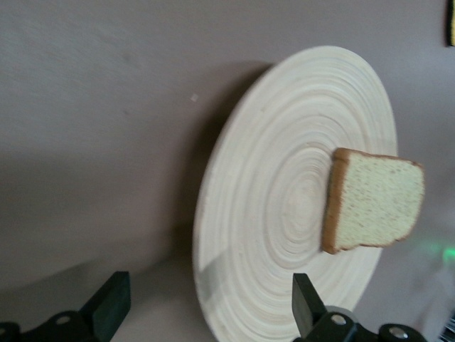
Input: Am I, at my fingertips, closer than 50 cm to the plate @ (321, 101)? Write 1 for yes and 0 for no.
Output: 1
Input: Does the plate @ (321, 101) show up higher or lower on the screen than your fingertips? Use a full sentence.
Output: The plate @ (321, 101) is higher in the frame.
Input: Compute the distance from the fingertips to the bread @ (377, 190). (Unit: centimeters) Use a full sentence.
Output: The bread @ (377, 190) sits 23.5 cm from the gripper's fingertips.
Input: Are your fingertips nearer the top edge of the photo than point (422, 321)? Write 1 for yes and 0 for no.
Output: 1.
